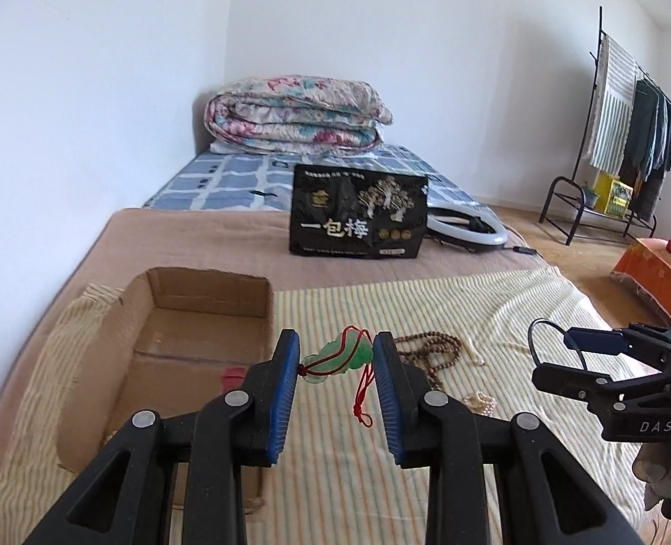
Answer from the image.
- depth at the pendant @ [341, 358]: 12.3 cm.
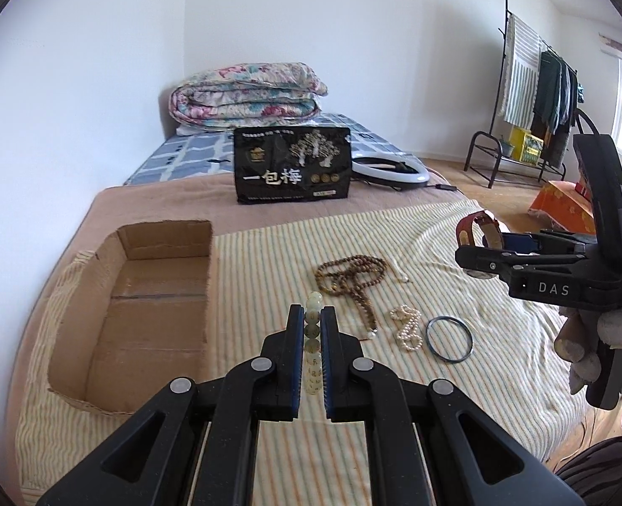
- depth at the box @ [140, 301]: 28.2 cm.
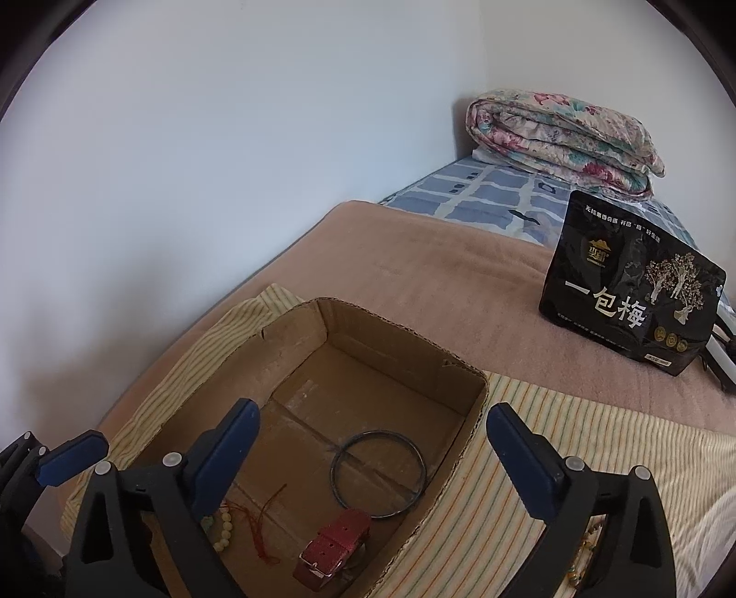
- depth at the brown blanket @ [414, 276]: 36.1 cm.
